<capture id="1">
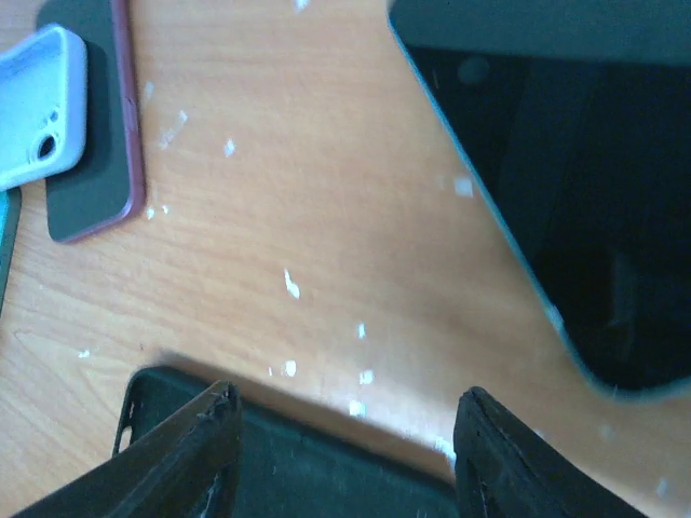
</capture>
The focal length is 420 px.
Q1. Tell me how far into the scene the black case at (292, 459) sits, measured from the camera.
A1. About 152 millimeters.

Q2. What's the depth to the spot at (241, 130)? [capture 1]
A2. About 183 millimeters.

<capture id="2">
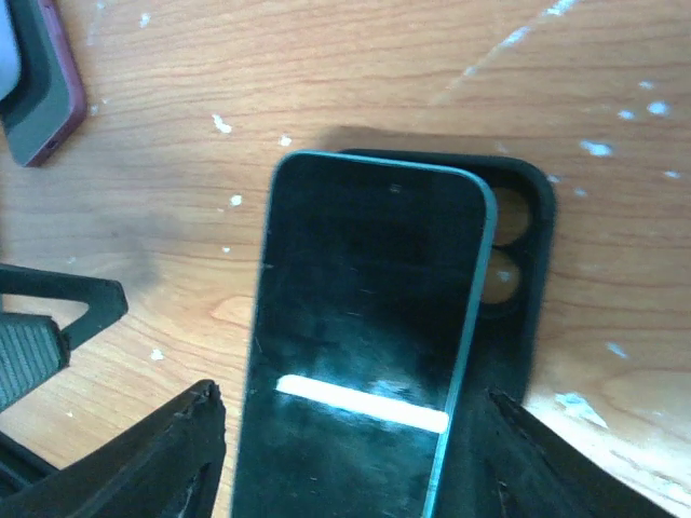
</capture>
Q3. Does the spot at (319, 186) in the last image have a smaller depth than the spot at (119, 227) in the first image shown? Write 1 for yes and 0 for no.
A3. 1

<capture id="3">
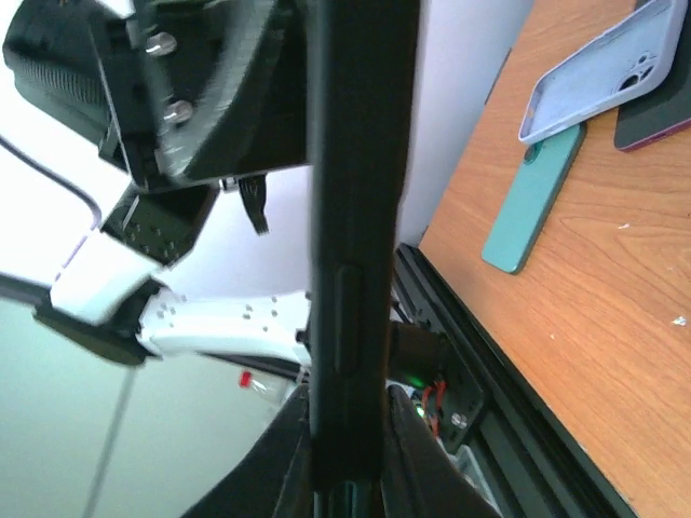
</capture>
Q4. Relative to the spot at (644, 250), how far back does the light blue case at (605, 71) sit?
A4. About 76 millimeters.

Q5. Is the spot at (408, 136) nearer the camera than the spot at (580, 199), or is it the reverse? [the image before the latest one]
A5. The spot at (580, 199).

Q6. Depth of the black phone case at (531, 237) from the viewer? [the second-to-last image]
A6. About 119 millimeters.

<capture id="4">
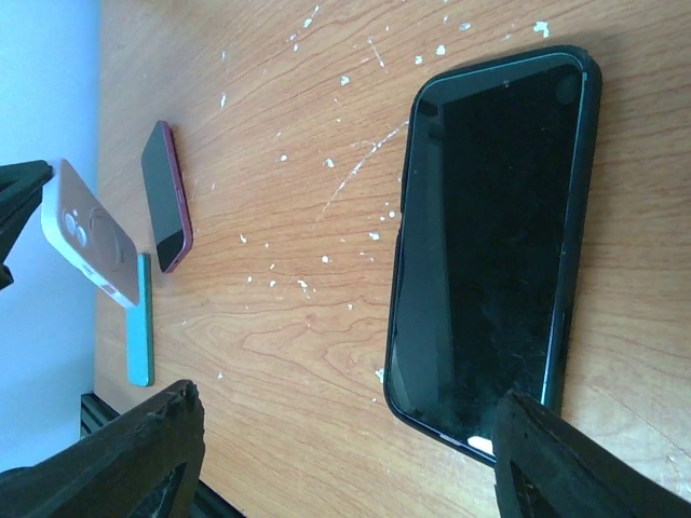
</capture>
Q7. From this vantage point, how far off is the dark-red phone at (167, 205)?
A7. About 410 millimeters.

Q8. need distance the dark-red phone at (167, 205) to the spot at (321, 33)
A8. About 238 millimeters.

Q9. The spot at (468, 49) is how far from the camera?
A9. About 179 millimeters.

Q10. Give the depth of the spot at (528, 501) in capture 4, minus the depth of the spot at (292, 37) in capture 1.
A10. -96 millimeters.

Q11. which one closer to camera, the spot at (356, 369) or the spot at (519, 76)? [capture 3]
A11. The spot at (356, 369).

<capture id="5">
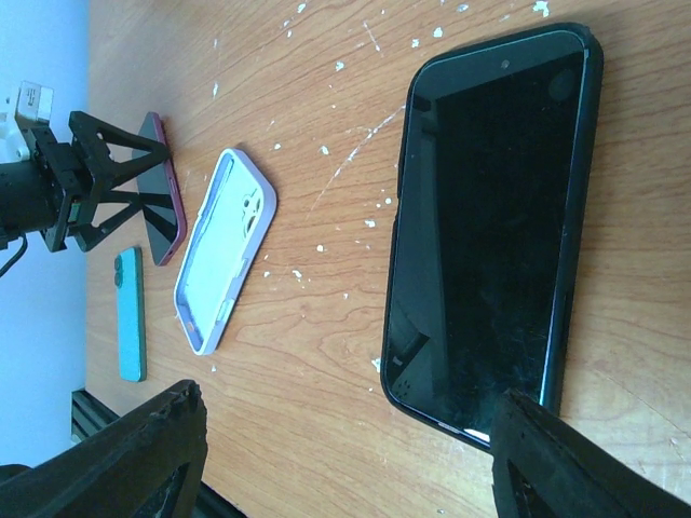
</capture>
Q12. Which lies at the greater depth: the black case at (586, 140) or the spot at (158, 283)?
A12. The spot at (158, 283).

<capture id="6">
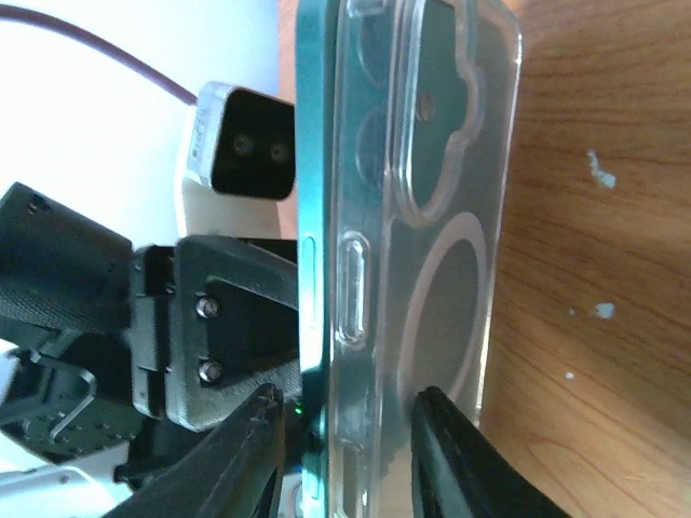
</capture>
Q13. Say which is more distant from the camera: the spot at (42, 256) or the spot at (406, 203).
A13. The spot at (42, 256).

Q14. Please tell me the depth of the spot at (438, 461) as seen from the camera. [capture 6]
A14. About 72 millimeters.

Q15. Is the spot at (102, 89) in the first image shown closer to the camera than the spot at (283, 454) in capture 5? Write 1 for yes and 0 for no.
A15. 1

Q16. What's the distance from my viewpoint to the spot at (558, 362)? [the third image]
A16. About 304 millimeters.

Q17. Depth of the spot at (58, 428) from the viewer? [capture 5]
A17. About 677 millimeters.

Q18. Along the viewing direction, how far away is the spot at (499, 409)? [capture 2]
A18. About 77 millimeters.

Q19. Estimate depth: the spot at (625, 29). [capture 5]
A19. About 134 millimeters.

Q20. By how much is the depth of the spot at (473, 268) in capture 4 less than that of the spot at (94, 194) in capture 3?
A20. 495 millimeters.

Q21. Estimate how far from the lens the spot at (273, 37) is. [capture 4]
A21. About 291 millimeters.

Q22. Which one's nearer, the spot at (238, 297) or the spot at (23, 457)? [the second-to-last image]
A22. The spot at (238, 297).

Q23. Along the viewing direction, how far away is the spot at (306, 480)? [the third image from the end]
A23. About 256 millimeters.

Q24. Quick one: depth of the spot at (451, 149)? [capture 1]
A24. About 141 millimeters.

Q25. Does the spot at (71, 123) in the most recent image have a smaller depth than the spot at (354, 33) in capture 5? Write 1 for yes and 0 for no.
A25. 0

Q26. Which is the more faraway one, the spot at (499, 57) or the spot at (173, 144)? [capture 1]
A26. The spot at (173, 144).

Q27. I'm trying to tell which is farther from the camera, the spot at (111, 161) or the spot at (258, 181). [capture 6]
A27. The spot at (111, 161).

